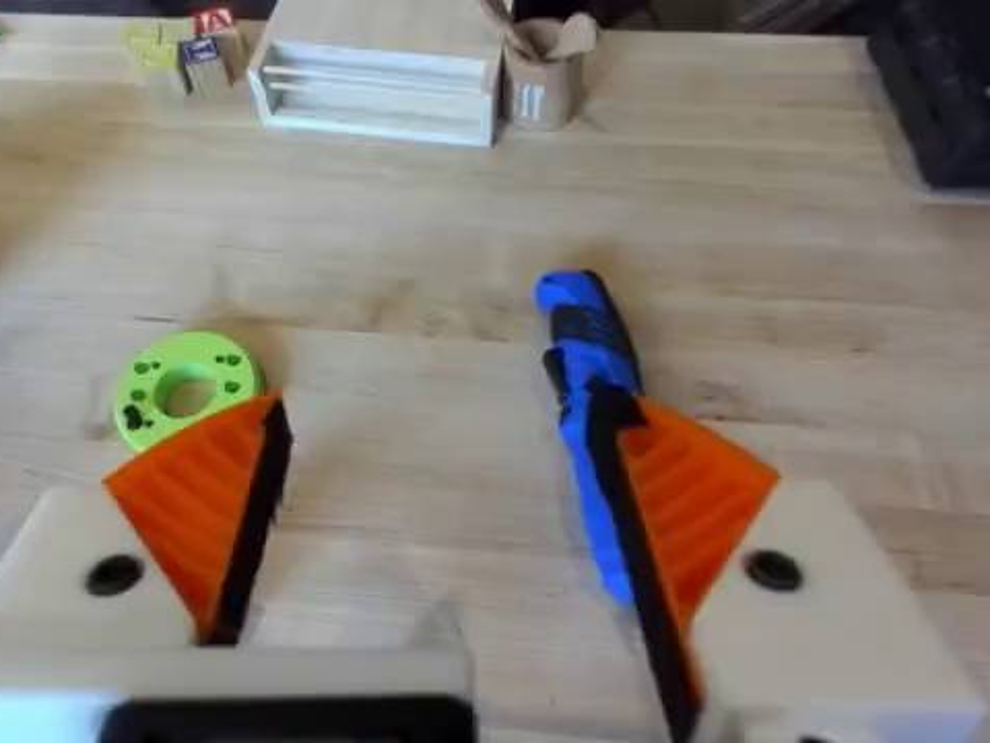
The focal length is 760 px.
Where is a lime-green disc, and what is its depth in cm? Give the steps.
Pixel: (192, 358)
Endpoints: (114, 413), (243, 351)
Size in the image = sqrt((243 - 114)**2 + (413 - 351)**2) = 143 px
True size ~ 8.4 cm
Depth = focal length * true size / size in the image = 760 * 8.4 / 143 = 44.6 cm
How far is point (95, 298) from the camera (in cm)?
52.5
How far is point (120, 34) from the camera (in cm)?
66.5
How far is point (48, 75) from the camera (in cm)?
64.3
